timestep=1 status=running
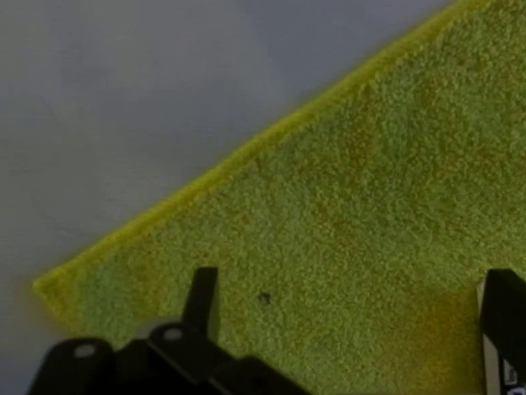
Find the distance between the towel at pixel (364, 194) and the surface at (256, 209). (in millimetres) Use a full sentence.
The estimated distance from the surface at (256, 209) to the towel at pixel (364, 194) is 42 millimetres.

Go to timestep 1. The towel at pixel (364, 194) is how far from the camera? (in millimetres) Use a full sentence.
The z-distance from the camera to the towel at pixel (364, 194) is 192 millimetres.

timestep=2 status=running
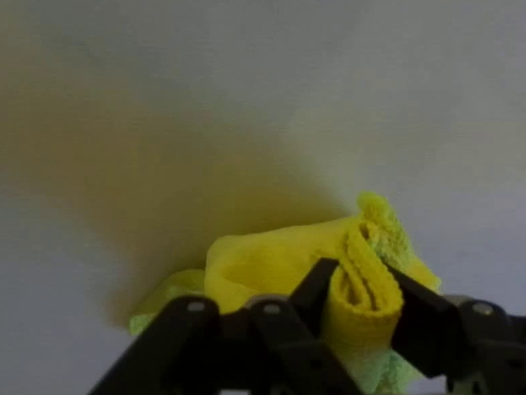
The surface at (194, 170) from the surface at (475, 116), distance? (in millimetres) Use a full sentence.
Between the surface at (194, 170) and the surface at (475, 116), the distance is 183 millimetres.

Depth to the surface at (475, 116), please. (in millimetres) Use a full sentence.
From the lens, the surface at (475, 116) is about 321 millimetres away.

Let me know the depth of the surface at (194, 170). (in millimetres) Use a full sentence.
The photo places the surface at (194, 170) at a depth of 319 millimetres.

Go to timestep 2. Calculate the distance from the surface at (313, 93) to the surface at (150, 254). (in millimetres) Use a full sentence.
Measured point to point, the surface at (313, 93) and the surface at (150, 254) are 161 millimetres apart.

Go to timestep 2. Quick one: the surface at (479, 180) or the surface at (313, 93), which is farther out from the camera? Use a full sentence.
Given the surface at (313, 93) and the surface at (479, 180), the farther one from the lens is the surface at (479, 180).

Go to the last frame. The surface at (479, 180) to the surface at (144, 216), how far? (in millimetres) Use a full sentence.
In the real scene, the surface at (479, 180) and the surface at (144, 216) are separated by 234 millimetres, point to point.

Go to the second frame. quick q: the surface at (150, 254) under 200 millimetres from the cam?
nope

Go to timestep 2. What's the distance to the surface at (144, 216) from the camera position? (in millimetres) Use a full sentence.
From where the picture was taken, the surface at (144, 216) is about 335 millimetres away.

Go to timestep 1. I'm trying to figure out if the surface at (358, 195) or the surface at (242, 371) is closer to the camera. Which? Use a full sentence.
Between the surface at (358, 195) and the surface at (242, 371), the lens is nearest to the surface at (242, 371).

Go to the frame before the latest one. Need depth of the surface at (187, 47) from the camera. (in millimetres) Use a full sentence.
The surface at (187, 47) has a depth from the camera of 173 millimetres.

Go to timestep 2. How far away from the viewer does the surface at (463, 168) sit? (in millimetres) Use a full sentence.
Along the camera's viewing axis, the surface at (463, 168) is 343 millimetres out.

